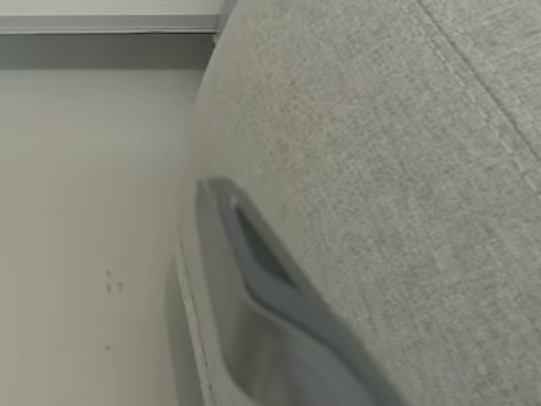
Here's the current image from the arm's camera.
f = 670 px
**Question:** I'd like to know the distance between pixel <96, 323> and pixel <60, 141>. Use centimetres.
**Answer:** 18.8 cm

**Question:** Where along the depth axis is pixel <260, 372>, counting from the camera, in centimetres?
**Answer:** 8.9 cm

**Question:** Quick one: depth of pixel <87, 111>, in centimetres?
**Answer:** 62.7 cm

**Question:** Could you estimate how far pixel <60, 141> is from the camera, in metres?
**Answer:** 0.593 m

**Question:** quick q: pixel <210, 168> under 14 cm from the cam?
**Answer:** No

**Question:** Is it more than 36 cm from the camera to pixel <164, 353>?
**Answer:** Yes

